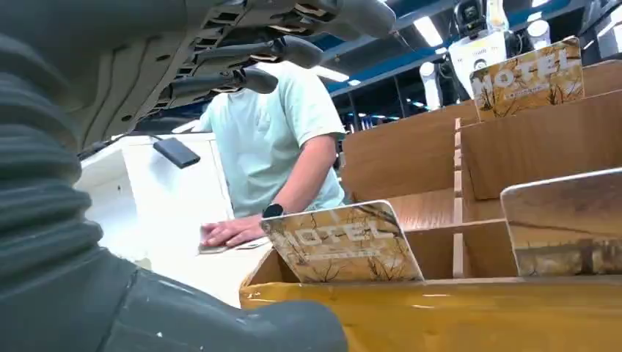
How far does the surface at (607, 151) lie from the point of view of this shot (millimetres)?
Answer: 181mm
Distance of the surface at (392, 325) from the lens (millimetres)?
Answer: 117mm
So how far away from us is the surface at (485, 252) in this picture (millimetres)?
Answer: 129mm
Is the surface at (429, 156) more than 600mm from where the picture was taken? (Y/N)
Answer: N
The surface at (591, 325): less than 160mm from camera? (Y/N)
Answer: Y
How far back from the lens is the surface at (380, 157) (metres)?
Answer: 0.268m
